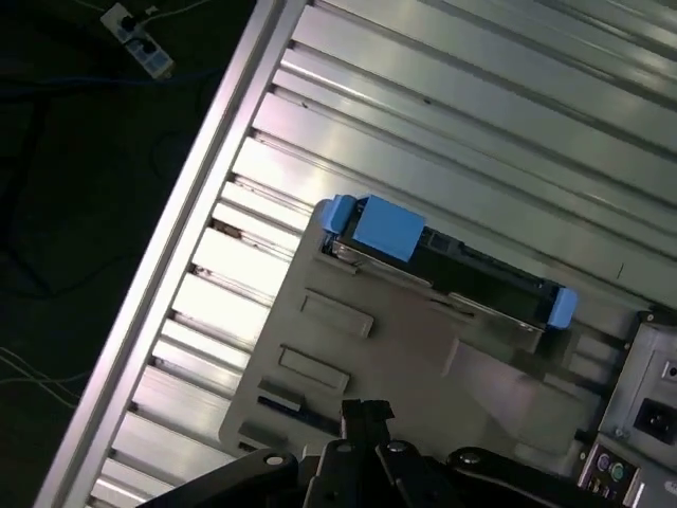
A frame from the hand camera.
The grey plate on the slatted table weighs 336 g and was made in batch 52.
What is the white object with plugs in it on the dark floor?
A power strip
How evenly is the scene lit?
Unevenly, with bright glare and dark areas
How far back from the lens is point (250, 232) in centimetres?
33.8
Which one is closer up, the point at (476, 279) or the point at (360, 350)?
point at (476, 279)
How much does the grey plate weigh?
The grey plate weighs 336 g.
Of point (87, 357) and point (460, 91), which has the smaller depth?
point (460, 91)
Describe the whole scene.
A black gripper reaches in from the bottom over a grey plate resting on a slatted metal table. The plate holds a dark, long fixture with blue parts, and a metal unit with sockets sits at the right. Beyond the table's edge, the floor is dark, with some cables and a power strip on it.
